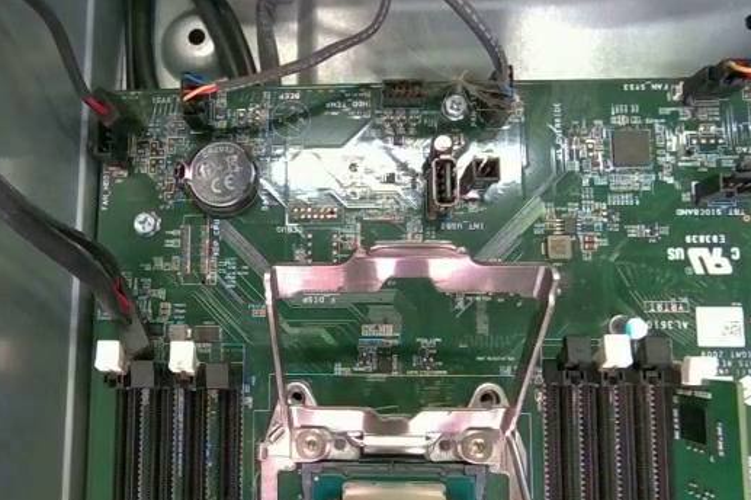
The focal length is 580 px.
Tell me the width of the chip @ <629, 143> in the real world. Around 1.1 cm.
